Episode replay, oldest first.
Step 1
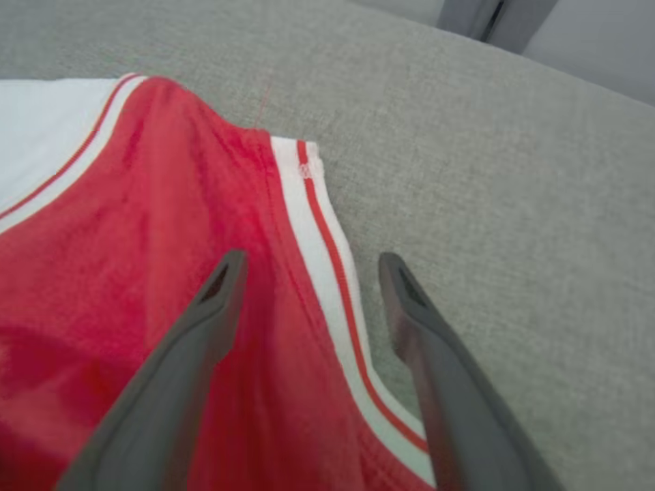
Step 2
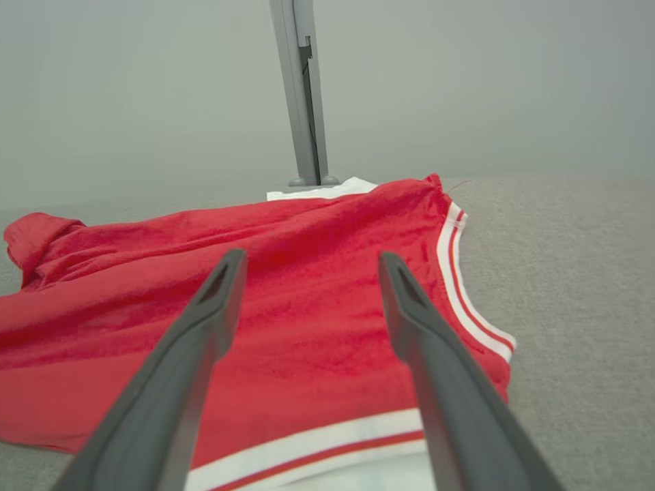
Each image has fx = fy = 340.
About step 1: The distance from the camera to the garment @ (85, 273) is 0.111 m.
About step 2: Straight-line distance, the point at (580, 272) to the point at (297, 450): 0.227 m.
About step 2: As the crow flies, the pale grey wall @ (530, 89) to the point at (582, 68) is 0.079 m.
